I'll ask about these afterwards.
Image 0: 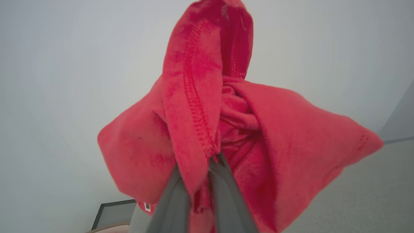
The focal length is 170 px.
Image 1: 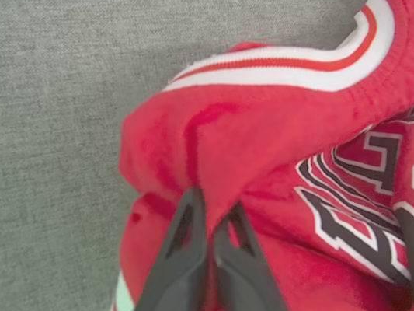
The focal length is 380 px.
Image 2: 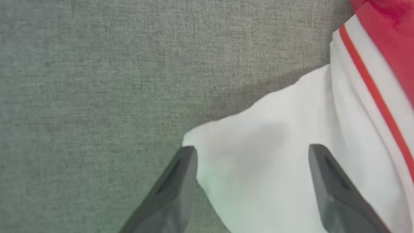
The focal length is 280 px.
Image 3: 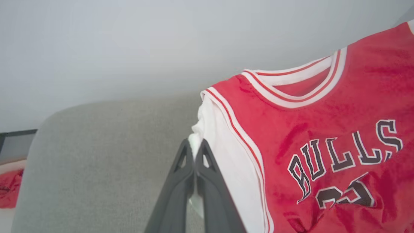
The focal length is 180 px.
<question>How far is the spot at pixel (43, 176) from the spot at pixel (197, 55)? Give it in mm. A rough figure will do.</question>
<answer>428mm</answer>
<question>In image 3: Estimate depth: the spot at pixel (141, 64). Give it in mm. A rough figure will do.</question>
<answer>494mm</answer>
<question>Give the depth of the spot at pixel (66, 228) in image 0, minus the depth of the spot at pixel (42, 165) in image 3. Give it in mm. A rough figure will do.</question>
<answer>324mm</answer>
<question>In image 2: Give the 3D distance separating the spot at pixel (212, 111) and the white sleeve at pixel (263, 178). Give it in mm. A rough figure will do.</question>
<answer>39mm</answer>
